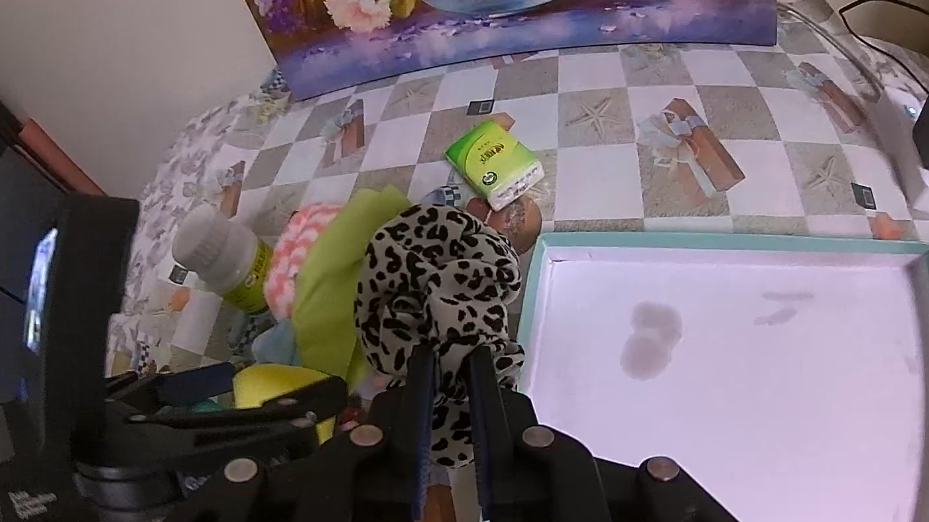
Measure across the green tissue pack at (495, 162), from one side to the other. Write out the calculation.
True span ≈ 4.9 cm
Opposite edges: (469, 185), (520, 141)
Apparent span = √((520 − 469)² + (185 − 141)²) = 67 px
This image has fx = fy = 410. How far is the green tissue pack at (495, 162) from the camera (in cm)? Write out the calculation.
Distance from the camera = focal length × true span / apparent span = 410 × 4.9 / 67 = 30.0 cm
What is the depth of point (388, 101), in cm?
42.1
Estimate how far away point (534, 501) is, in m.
0.064
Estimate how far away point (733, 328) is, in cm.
18.5
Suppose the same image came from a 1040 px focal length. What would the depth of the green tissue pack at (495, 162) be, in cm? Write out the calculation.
Distance from the camera = focal length × true span / apparent span = 1040 × 4.9 / 67 = 76.1 cm
